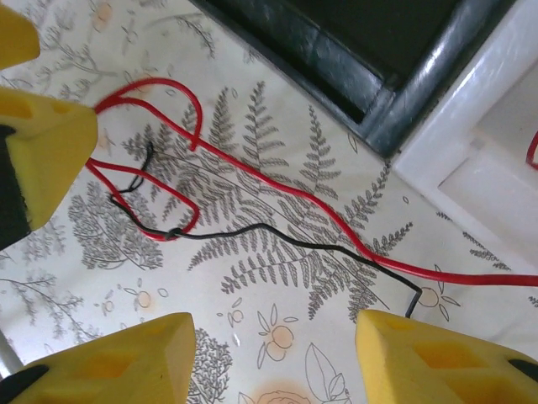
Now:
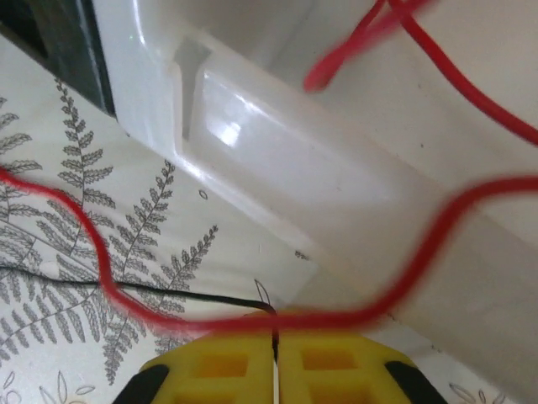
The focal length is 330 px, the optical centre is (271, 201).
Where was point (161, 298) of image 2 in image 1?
[360, 266]
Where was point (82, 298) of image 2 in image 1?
[301, 256]
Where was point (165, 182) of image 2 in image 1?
[378, 187]
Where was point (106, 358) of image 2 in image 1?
[310, 301]
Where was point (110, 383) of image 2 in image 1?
[310, 318]
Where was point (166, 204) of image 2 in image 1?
[376, 202]
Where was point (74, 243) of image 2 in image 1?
[302, 218]
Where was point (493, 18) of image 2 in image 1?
out of view
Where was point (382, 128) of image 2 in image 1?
out of view
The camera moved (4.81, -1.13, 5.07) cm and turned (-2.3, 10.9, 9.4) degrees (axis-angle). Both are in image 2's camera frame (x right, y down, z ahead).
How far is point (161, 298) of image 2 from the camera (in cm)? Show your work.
In image 1: (360, 266)
Lens distortion: small
Without the rotation = (360, 266) rotated by (2.3, -10.9, -9.4) degrees = (303, 241)
Shift in x = 303 - 161 = 142 px
Pixels from centre = 303 - 271 = 32 px
Depth = (focal length · move right - pixels from centre · move ahead) / shift = (330 · 4.81 - 32 · 5.07) / 142 = (1587.3 - 162.24) / 142 = 1425.06 / 142 = 10.0 cm
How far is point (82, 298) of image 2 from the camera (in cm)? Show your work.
In image 1: (301, 256)
Lens distortion: small
Without the rotation = (301, 256) rotated by (2.3, -10.9, -9.4) degrees = (246, 242)
Shift in x = 246 - 82 = 164 px
Pixels from centre = 246 - 271 = -25 px
Depth = (focal length · move right - pixels from centre · move ahead) / shift = (330 · 4.81 - (-25) · 5.07) / 164 = (1587.3 - (-126.75)) / 164 = 1714.05 / 164 = 10.5 cm
